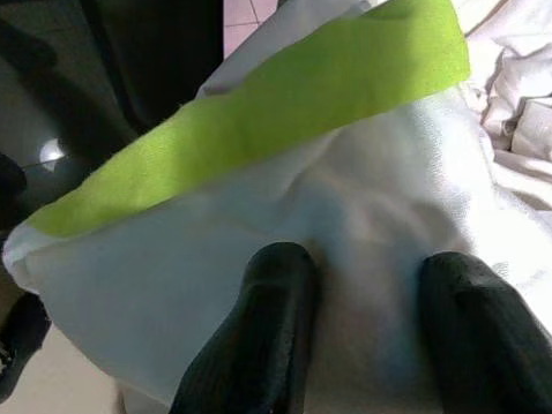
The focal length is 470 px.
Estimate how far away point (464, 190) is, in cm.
11.1
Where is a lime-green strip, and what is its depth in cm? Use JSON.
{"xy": [375, 61], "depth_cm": 11.3}
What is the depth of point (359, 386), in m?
0.09
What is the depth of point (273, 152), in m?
0.12
